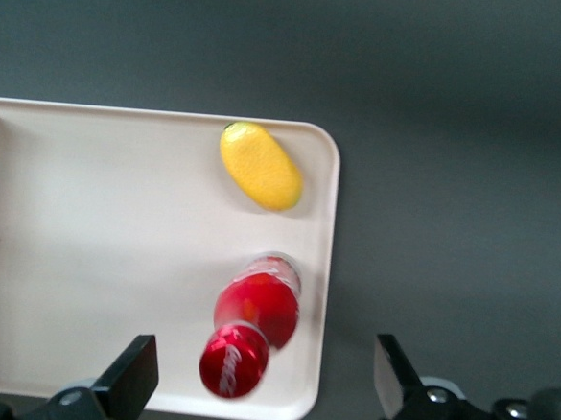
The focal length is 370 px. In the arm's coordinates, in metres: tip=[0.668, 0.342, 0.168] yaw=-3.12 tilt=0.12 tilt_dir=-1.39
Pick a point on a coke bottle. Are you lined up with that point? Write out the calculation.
Coke bottle: at (249, 325)
Spot straight below the gripper: (266, 325)
Gap right in the picture ≈ -0.007 m
Gap up in the picture ≈ 0.001 m
Picture right, in the arm's axes = (cos(yaw), sin(yaw)) = (cos(-3.12), sin(-3.12)) = (-1.000, -0.022)
Picture up, in the arm's axes = (-sin(yaw), cos(yaw)) = (0.022, -1.000)
Move = gap right × picture right + gap up × picture up = -0.007 × (-1.000, -0.022) + 0.001 × (0.022, -1.000) = (0.007, -0.001) m
Target = tip + move = (0.668, 0.342) + (0.007, -0.001) = (0.675, 0.341) m
Length of the move = √(0.007² + (-0.001)²) = 0.007 m
Lined up (within 0.02 m)? 0.007 < 0.02, so yes
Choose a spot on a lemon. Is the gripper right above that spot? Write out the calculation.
Lemon: at (260, 166)
Spot straight below the gripper: (266, 325)
Gap right in the picture ≈ -0.012 m
Gap up in the picture ≈ 0.091 m
Picture right, in the arm's axes = (cos(yaw), sin(yaw)) = (cos(-3.12), sin(-3.12)) = (-1.000, -0.022)
Picture up, in the arm's axes = (-sin(yaw), cos(yaw)) = (0.022, -1.000)
Move = gap right × picture right + gap up × picture up = -0.012 × (-1.000, -0.022) + 0.091 × (0.022, -1.000) = (0.014, -0.091) m
Target = tip + move = (0.668, 0.342) + (0.014, -0.091) = (0.682, 0.251) m
Length of the move = √(0.014² + (-0.091)²) = 0.092 m
Lined up (within 0.02 m)? 0.092 ≥ 0.02, so no
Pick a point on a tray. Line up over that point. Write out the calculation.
Tray: at (118, 271)
Spot straight below the gripper: (266, 325)
Gap right in the picture ≈ -0.150 m
Gap up in the picture ≈ 0.002 m
Picture right, in the arm's axes = (cos(yaw), sin(yaw)) = (cos(-3.12), sin(-3.12)) = (-1.000, -0.022)
Picture up, in the arm's axes = (-sin(yaw), cos(yaw)) = (0.022, -1.000)
Move = gap right × picture right + gap up × picture up = -0.150 × (-1.000, -0.022) + 0.002 × (0.022, -1.000) = (0.150, 0.001) m
Target = tip + move = (0.668, 0.342) + (0.150, 0.001) = (0.818, 0.343) m
Length of the move = √(0.150² + 0.001²) = 0.150 m
Lined up before the move (within 0.02 m)? 0.150 ≥ 0.02, so no
